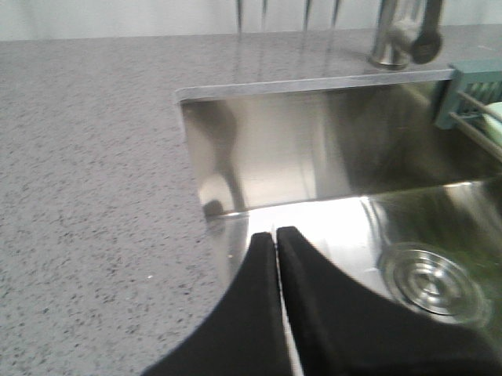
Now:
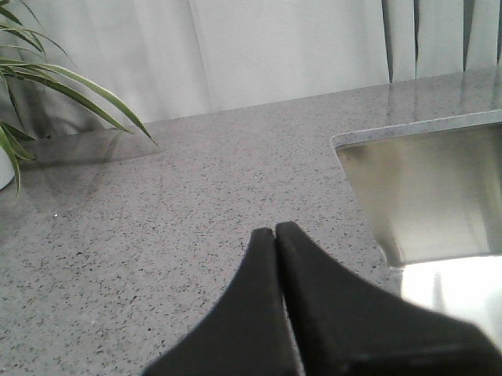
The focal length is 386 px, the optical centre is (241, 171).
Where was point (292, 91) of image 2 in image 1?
[139, 26]
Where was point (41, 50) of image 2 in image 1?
out of view
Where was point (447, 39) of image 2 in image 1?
out of view
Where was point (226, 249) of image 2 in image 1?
[41, 225]
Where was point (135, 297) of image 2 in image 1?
out of view
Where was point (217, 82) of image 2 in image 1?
[46, 3]
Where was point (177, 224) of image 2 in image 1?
out of view
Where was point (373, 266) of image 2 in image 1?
[198, 241]
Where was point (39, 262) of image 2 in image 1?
out of view
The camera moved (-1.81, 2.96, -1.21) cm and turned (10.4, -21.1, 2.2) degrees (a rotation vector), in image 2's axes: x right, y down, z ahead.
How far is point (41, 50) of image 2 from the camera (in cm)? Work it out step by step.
Same point in image 1: out of view, so can't triangulate
Depth ≈ 61.6 cm
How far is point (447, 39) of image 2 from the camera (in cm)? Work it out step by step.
Same point in image 1: out of view, so can't triangulate
Depth ≈ 58.4 cm
